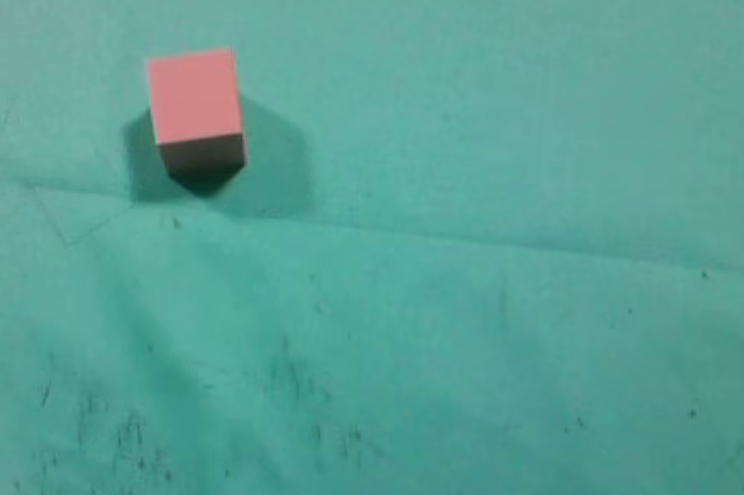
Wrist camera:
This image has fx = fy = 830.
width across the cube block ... 31 mm
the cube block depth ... 298 mm
